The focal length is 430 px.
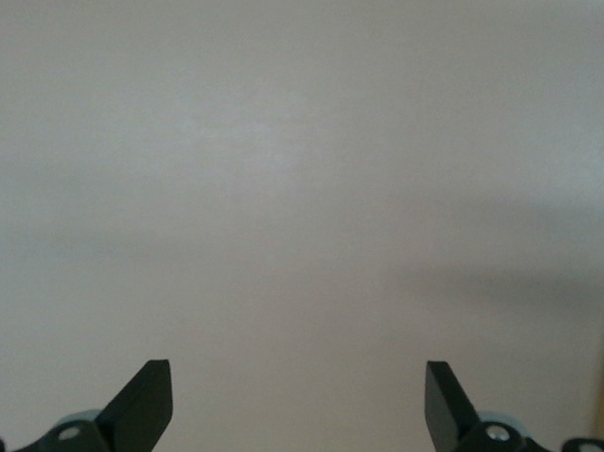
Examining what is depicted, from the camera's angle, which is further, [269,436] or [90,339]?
[90,339]

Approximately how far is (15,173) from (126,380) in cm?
31.8

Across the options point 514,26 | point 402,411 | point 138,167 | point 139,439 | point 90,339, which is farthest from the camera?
point 90,339

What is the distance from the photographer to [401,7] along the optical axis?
0.485 meters

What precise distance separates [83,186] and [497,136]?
523 millimetres

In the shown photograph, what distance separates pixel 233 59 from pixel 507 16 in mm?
319

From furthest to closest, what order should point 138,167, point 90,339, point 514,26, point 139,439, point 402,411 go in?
point 90,339
point 138,167
point 402,411
point 514,26
point 139,439

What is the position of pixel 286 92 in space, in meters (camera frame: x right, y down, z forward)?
(-0.018, -0.160, 0.520)

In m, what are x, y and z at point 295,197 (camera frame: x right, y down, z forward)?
(-0.007, -0.035, 0.531)

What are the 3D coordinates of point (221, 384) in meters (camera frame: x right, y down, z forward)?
(-0.106, 0.209, 0.573)

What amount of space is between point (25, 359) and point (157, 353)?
0.666 feet

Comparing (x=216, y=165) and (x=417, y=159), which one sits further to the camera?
(x=216, y=165)

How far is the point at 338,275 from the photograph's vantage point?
1.738 feet

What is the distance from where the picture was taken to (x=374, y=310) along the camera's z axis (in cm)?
52.5

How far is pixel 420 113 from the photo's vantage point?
19.44 inches

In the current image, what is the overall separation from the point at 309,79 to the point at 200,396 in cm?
43.2

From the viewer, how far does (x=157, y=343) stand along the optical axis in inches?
23.02

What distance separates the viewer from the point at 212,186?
54.9cm

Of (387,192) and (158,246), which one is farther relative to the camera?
(158,246)

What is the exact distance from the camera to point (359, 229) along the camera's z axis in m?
0.520

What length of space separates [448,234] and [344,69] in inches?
9.02

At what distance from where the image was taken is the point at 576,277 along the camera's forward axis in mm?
476

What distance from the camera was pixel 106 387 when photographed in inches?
23.91
